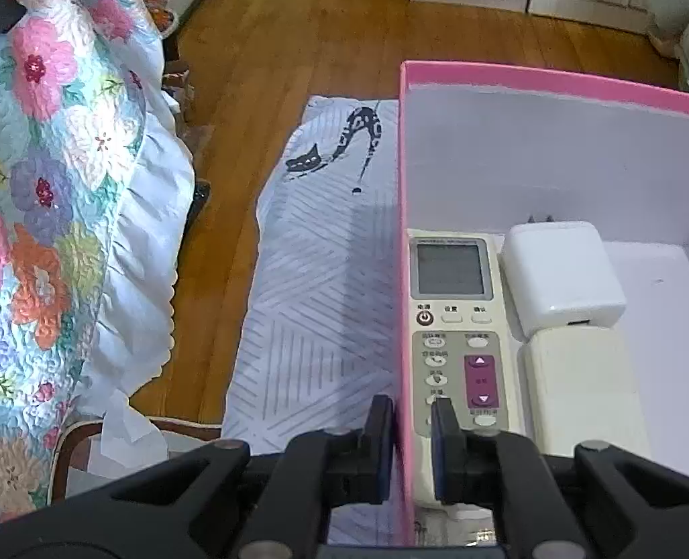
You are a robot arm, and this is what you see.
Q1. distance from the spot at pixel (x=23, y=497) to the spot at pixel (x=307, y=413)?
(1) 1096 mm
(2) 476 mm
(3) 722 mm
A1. (3)

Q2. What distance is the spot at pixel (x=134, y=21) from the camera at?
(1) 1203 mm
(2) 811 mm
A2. (2)

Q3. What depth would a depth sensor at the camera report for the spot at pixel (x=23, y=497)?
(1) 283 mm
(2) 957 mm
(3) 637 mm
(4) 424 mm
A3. (3)

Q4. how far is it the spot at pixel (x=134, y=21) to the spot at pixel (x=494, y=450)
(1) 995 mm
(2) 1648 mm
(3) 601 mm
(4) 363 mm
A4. (1)

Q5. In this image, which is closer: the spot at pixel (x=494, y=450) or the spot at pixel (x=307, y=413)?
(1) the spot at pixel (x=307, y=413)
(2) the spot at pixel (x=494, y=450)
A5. (2)

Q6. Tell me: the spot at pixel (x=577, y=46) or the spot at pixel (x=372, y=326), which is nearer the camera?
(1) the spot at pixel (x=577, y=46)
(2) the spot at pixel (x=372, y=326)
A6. (2)

